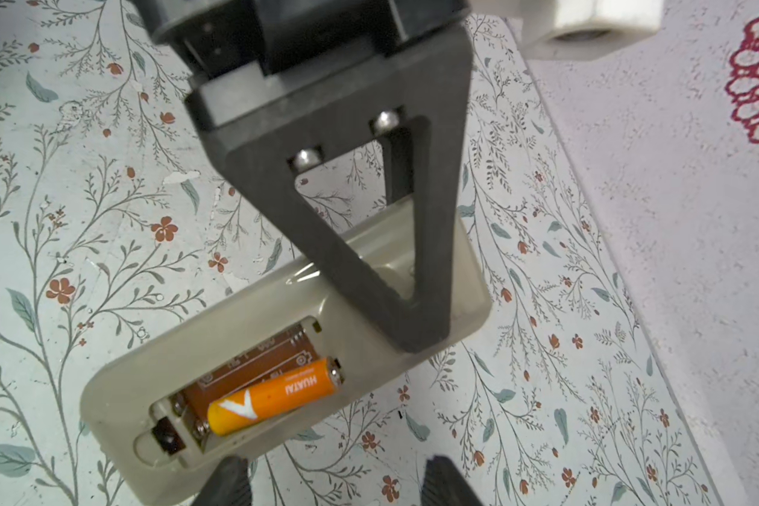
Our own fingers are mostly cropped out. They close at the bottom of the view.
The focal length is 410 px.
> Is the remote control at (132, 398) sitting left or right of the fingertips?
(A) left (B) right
A
